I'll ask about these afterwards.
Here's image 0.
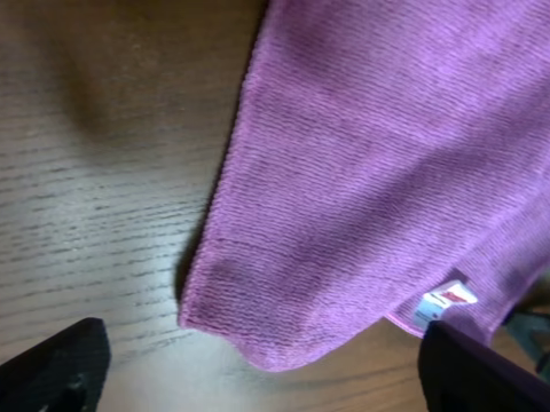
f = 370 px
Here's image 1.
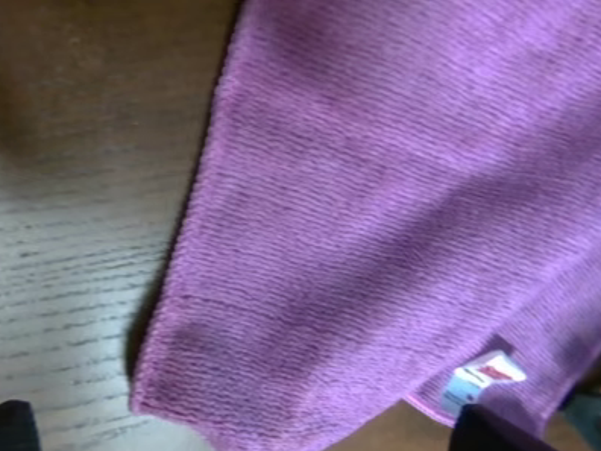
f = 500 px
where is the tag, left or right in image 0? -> right
